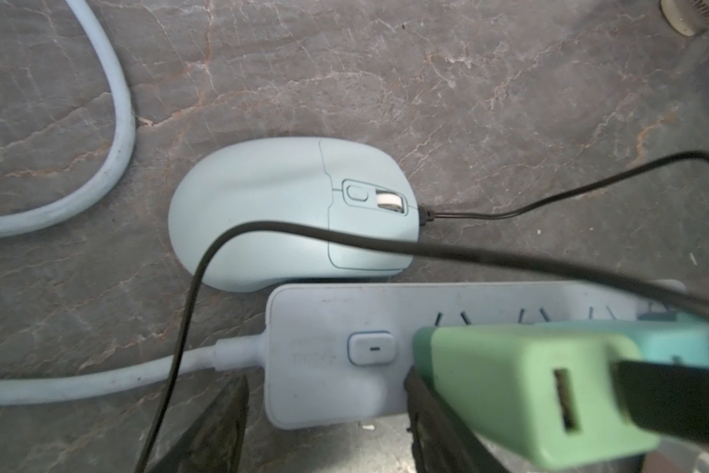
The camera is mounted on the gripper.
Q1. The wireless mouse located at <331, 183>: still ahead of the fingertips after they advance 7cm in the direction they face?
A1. no

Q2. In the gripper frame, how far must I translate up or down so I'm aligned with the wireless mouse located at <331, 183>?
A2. 5.9cm up

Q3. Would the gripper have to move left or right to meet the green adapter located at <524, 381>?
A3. right

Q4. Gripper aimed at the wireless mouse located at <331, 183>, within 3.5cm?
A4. no

